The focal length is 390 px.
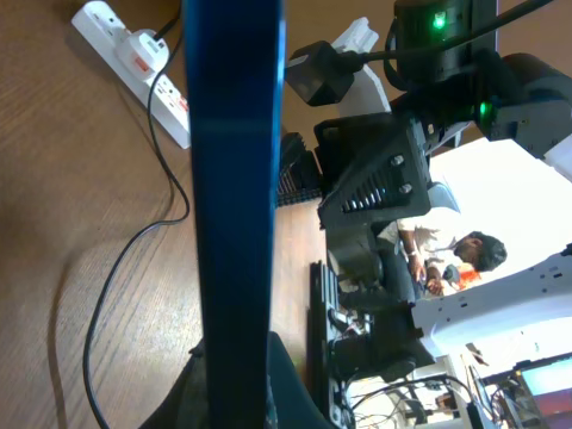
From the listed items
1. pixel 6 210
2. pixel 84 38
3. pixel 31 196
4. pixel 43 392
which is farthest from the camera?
pixel 84 38

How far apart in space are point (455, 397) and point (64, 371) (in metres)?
1.432

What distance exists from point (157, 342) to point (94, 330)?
0.067m

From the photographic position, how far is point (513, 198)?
2.573 metres

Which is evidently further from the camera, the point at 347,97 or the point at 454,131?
the point at 454,131

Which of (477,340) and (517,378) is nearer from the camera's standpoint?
(477,340)

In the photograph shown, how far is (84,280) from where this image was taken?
31.3 centimetres

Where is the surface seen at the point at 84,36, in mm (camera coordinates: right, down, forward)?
(-239, -211, 438)

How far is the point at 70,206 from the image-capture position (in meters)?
0.330

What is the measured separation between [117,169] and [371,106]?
0.869 feet

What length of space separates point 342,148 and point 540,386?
1628 millimetres

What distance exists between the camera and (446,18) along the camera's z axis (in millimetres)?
287

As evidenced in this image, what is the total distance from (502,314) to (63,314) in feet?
1.543

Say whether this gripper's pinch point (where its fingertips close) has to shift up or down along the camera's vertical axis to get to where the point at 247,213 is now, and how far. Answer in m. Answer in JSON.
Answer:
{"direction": "up", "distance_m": 0.034}

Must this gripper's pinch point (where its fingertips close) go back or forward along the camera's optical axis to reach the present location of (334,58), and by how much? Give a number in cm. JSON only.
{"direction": "forward", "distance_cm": 18.5}

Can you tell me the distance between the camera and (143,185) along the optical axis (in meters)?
0.423

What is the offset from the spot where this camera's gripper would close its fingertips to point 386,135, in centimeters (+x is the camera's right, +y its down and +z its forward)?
(7.2, -8.4, 15.8)

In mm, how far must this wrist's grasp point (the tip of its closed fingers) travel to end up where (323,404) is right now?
494

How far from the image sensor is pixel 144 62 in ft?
1.445

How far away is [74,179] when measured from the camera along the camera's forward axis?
0.346 meters

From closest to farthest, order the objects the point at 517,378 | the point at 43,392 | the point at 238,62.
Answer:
the point at 238,62 → the point at 43,392 → the point at 517,378

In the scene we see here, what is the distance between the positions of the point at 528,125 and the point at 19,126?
16.60 inches

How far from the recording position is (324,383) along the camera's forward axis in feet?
1.807

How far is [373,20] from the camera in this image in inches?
29.57

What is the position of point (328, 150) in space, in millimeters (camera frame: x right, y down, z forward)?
(37, -56, 348)

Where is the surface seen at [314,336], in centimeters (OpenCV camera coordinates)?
(4.3, 19.2, 61.2)

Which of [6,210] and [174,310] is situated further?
[174,310]
